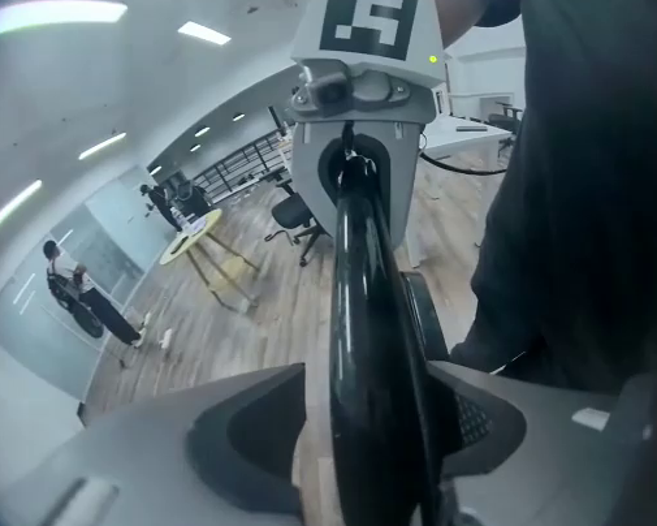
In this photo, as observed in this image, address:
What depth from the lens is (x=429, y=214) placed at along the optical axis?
151.6cm

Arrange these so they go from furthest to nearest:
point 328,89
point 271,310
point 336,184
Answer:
point 271,310, point 336,184, point 328,89

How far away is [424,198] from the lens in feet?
5.604

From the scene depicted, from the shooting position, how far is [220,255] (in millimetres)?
2533

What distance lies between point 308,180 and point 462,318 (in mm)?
1066

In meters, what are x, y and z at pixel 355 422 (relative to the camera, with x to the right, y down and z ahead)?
(0.009, 0.064, 0.065)

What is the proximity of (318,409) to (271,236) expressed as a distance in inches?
74.70

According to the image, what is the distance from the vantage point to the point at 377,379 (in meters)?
0.070

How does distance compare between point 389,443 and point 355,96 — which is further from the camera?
point 355,96

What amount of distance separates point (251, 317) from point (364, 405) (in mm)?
1611

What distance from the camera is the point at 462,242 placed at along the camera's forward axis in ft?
3.891

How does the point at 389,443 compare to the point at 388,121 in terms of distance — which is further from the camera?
the point at 388,121

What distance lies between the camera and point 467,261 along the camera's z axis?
107.3 cm

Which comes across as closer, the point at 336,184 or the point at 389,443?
the point at 389,443

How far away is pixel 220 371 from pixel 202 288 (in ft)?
4.015

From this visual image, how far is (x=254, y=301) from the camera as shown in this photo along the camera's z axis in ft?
5.255

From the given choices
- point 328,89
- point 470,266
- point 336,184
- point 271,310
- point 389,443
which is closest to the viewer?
point 389,443

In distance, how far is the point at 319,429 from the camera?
2.592 ft

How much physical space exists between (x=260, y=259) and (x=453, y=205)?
1939mm

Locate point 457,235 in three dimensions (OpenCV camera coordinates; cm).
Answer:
(93.8, -21.4, 125.2)

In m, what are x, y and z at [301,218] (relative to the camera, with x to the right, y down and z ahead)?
(-0.207, -0.334, 1.464)

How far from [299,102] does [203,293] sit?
240.7cm

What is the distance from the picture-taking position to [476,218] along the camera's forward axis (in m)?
1.296
